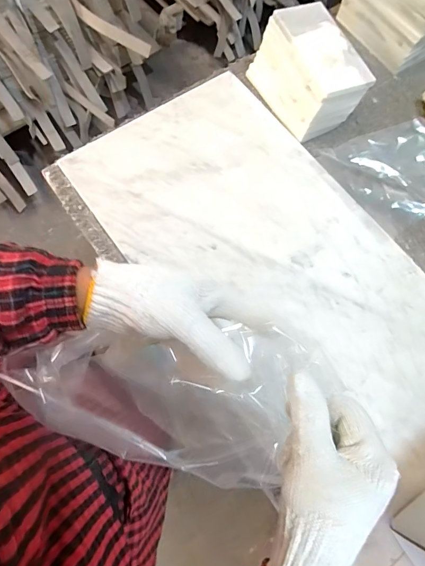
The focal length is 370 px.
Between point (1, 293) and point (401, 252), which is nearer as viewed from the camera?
point (1, 293)

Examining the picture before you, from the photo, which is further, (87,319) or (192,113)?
(192,113)

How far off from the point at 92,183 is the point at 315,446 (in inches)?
16.29

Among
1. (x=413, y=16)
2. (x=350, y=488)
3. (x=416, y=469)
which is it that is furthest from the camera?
(x=413, y=16)

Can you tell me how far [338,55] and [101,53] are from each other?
1.014 m

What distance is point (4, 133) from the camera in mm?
1211

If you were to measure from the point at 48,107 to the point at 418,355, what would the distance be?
4.361 ft

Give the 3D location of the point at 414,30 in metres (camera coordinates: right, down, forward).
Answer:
(0.308, -0.387, 0.563)

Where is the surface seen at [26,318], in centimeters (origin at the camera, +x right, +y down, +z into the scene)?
(-13.4, 2.5, 26.1)

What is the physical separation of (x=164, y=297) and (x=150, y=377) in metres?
0.134

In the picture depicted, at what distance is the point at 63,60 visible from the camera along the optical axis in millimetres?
1191

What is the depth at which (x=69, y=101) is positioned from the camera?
1246 mm

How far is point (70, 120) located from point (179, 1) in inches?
28.41

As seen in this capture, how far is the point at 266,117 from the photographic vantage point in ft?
1.826

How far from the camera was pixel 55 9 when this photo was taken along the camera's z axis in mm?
1076

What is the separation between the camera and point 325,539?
0.765 ft

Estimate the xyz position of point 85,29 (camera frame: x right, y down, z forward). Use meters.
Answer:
(-0.404, -0.803, 1.127)

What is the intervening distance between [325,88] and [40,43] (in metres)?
1.117

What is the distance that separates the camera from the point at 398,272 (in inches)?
19.38

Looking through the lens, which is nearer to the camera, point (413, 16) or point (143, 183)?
point (143, 183)

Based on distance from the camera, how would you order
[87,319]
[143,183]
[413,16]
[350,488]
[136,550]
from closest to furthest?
[350,488], [87,319], [136,550], [143,183], [413,16]

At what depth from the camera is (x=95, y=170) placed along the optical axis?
19.57 inches

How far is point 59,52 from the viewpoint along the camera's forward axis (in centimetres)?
116.2
